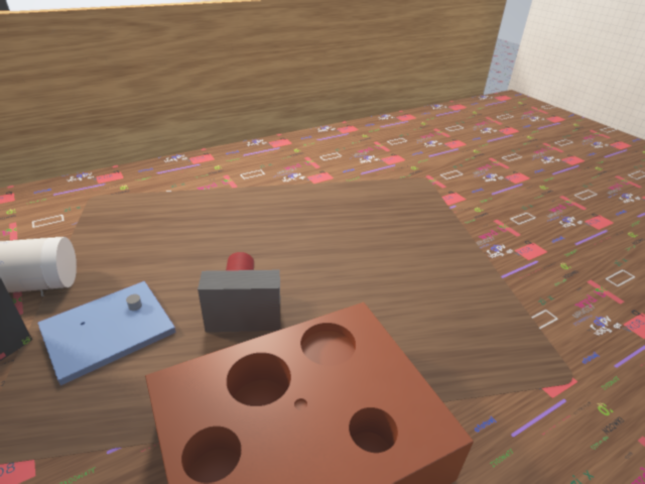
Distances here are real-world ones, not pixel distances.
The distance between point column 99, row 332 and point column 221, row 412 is 7.6 inches.
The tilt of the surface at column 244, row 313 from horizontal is 90 deg.
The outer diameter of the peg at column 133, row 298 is 0.6 inches.
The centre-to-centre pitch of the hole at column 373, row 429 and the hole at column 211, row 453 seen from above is 4.4 inches.
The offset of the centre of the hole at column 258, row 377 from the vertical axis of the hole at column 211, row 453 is 2.6 inches.
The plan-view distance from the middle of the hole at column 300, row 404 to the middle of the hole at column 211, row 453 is 2.8 inches.
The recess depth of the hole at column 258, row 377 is 1.5 inches.
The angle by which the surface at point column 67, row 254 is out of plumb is 0 deg.
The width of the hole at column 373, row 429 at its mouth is 1.4 inches.
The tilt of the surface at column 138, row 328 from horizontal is 0 deg.
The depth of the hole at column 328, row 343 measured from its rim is 0.4 inches.
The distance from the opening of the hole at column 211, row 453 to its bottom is 1.2 inches.
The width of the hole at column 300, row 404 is 0.4 inches.
